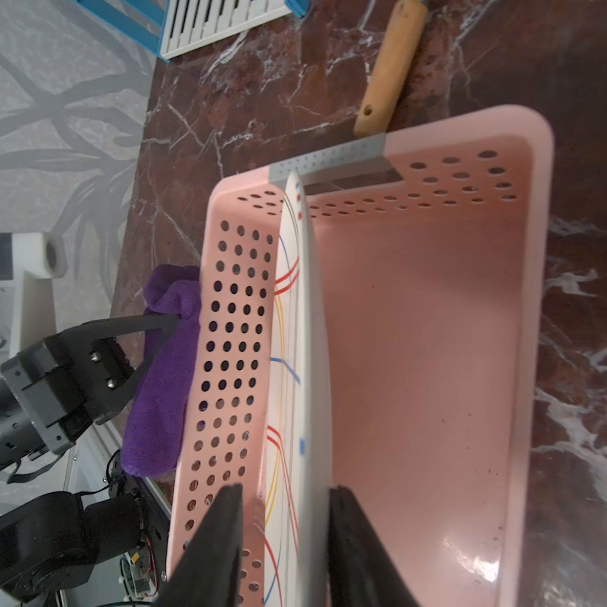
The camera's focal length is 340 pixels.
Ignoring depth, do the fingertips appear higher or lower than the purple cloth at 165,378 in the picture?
lower
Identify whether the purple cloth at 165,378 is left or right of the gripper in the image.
left
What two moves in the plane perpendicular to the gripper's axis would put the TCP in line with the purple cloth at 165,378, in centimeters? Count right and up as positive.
-9.0, -6.4
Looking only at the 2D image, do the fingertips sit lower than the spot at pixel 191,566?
no
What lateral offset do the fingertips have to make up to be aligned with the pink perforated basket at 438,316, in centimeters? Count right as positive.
+9.2
